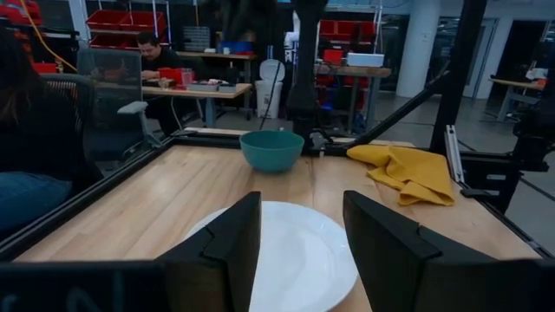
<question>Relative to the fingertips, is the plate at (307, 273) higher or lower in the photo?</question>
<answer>lower</answer>
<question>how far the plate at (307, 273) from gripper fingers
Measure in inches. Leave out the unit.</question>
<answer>11.0</answer>
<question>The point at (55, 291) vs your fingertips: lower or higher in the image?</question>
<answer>lower</answer>
